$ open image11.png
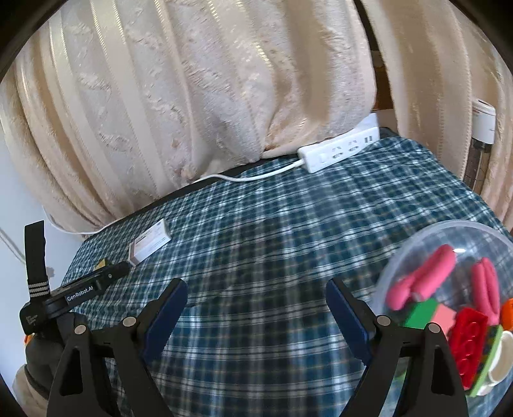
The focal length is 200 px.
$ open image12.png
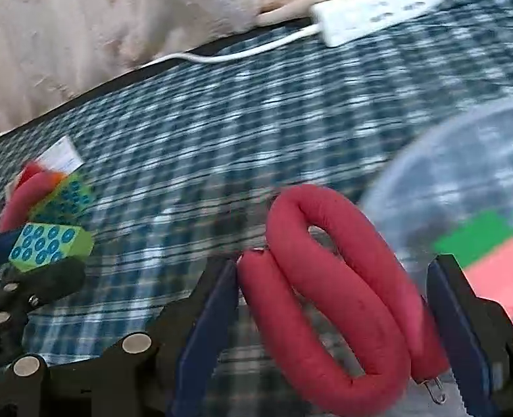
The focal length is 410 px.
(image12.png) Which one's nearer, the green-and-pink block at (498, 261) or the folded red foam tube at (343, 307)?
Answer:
The folded red foam tube
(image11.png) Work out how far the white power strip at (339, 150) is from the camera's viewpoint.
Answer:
325 mm
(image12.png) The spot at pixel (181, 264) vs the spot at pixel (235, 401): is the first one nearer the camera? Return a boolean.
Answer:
False
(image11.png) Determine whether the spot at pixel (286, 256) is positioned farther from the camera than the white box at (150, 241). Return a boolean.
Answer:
False
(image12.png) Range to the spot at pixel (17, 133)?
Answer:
616 mm
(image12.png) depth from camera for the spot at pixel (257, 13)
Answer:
449 mm
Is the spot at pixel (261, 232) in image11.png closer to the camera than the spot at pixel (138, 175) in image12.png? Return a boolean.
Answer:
True
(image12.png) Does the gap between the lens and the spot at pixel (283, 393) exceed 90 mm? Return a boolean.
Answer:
True
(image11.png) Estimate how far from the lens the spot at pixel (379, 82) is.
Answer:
303 mm
